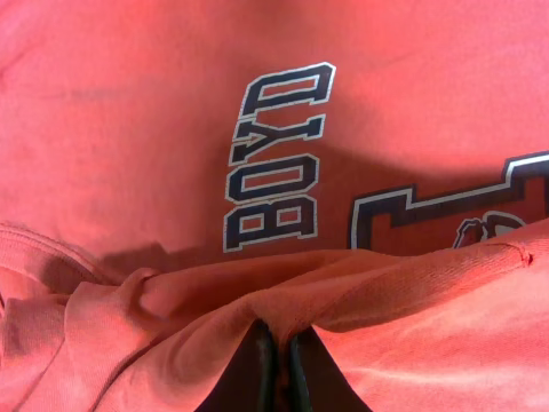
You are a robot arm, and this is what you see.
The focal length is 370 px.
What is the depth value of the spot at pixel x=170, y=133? approximately 0.186 metres
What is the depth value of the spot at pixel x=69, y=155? approximately 0.187 metres
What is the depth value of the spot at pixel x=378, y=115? approximately 0.181 metres
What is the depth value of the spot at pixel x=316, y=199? approximately 0.179 metres
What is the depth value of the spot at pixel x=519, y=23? approximately 0.181 metres
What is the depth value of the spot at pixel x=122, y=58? approximately 0.191 metres
